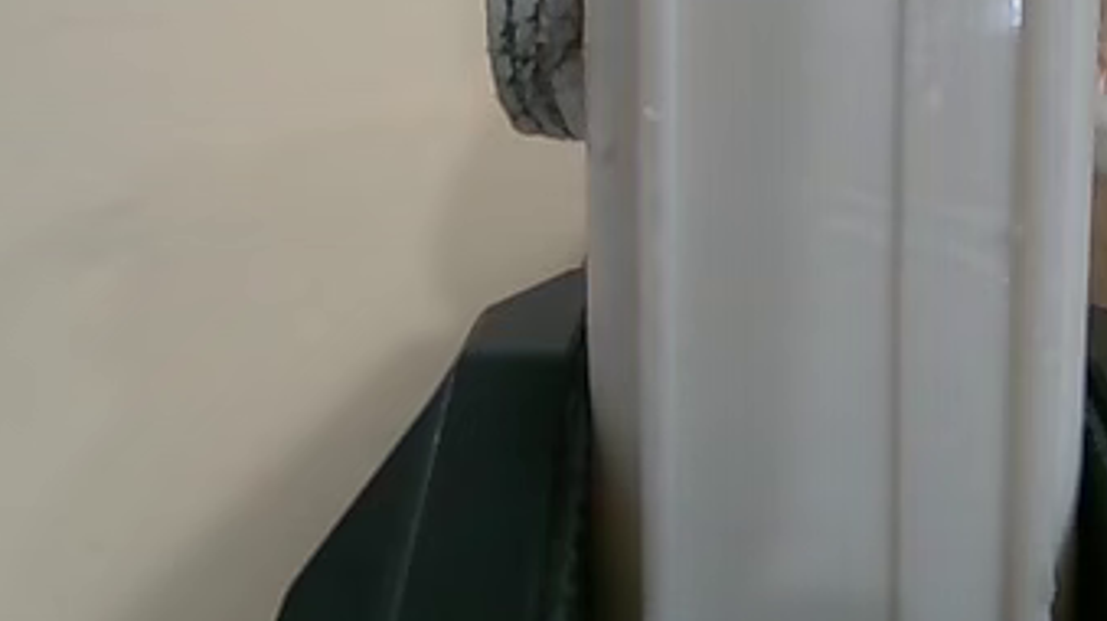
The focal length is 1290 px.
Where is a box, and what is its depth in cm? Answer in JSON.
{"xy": [847, 263], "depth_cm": 6.6}
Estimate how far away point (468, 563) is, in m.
0.060
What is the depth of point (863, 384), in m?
0.066
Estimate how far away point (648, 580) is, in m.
0.066
